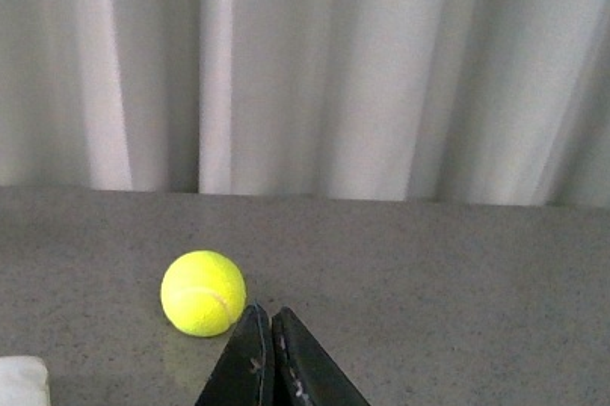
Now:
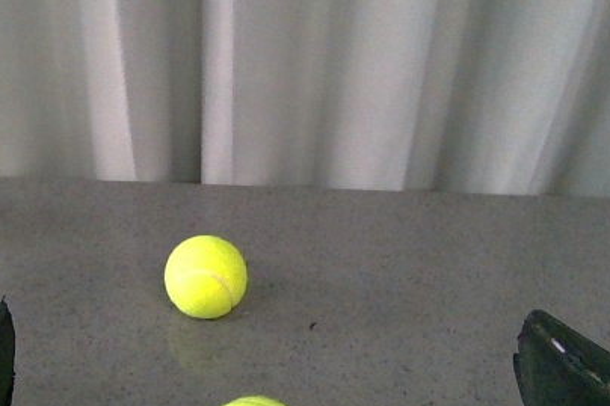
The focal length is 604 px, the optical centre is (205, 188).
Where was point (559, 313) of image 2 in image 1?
[565, 330]
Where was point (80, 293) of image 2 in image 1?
[74, 309]
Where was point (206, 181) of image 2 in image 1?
[203, 191]
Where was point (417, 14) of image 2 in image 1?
[420, 21]
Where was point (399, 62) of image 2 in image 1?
[401, 70]
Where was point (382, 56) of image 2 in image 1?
[384, 64]
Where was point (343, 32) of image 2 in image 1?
[344, 39]
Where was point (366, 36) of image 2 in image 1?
[367, 44]
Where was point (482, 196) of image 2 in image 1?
[486, 207]
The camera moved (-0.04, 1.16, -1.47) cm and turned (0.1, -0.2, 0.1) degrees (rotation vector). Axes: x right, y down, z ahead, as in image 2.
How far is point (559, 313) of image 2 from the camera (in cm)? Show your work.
In image 1: (565, 330)
Lens distortion: small
Without the rotation = (565, 330) rotated by (-0.1, 0.2, -0.1) degrees = (568, 331)
Parallax in y = 331 − 313 = 18 px
Pixels from centre = 331 − 188 = 143 px
Depth = (focal length × move down − pixels from centre × move ahead) ÷ parallax = (604 × 1.16 − 143 × (-1.47)) ÷ 18 = (700.64 − (-210.21)) ÷ 18 = 910.85 ÷ 18 = 50.6 cm
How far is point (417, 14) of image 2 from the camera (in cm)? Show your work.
In image 1: (420, 21)
Lens distortion: small
Without the rotation = (420, 21) rotated by (-0.1, 0.2, -0.1) degrees = (422, 22)
Parallax in y = 22 − 14 = 8 px, too small to triangulate
Depth by eye ≈ 58.5 cm
